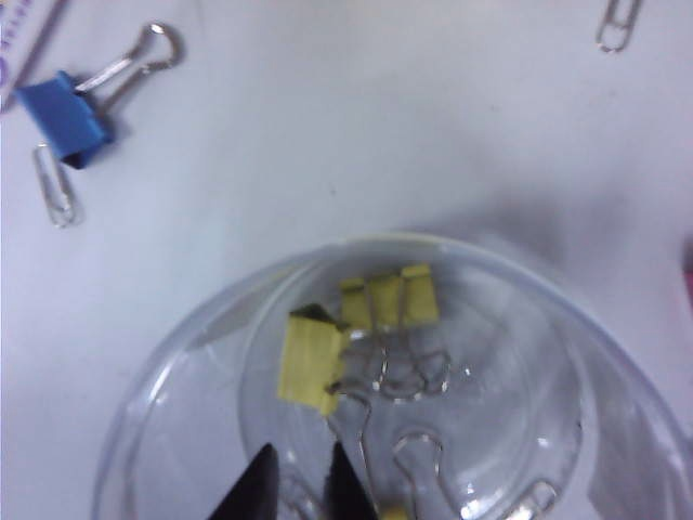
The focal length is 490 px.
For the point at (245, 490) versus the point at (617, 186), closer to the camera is the point at (245, 490).
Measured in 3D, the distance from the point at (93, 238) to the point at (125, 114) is 1.6 inches.
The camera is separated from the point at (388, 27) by 5.5 inches.
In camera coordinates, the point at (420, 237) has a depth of 5.5 inches.
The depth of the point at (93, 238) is 6.1 inches.
